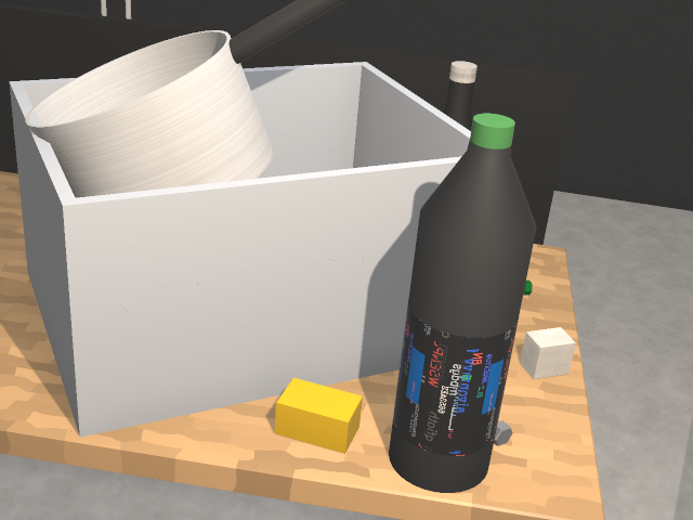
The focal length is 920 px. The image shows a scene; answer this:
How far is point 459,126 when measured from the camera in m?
0.908

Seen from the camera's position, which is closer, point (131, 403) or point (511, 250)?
point (511, 250)

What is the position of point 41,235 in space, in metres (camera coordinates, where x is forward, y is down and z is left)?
(0.842, -0.022, 0.280)

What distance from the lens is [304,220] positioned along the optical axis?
782 mm

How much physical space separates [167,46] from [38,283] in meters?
0.273

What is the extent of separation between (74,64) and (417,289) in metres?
0.989

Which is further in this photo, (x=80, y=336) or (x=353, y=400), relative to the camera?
(x=353, y=400)

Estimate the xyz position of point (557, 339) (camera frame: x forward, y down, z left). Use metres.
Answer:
(0.912, 0.079, -0.210)

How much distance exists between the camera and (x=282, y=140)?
106.8 cm

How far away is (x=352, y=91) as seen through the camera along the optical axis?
1078 mm

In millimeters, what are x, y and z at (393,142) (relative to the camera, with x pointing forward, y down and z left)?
(1022, -131, -53)

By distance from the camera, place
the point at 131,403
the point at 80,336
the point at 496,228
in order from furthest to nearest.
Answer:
the point at 131,403
the point at 80,336
the point at 496,228

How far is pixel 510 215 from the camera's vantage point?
657 millimetres

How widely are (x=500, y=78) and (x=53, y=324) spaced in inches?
32.14

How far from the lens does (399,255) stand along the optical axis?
84.5 cm

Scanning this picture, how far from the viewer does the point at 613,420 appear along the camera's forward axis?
217.7cm

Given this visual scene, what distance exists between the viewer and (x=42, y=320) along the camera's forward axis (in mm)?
941

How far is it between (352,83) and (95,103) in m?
0.304

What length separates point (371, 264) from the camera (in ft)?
2.744

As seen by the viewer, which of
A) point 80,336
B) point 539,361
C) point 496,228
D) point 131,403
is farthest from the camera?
point 539,361

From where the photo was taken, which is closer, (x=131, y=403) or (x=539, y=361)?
(x=131, y=403)

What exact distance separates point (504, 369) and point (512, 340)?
2.5cm

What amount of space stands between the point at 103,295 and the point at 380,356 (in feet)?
0.943
